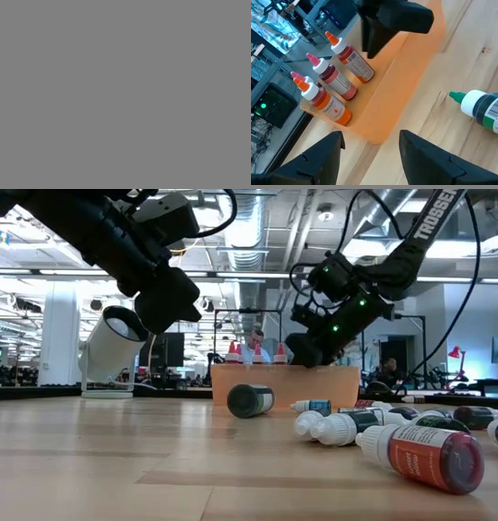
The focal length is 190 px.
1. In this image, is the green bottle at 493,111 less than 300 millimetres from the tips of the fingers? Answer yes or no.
yes
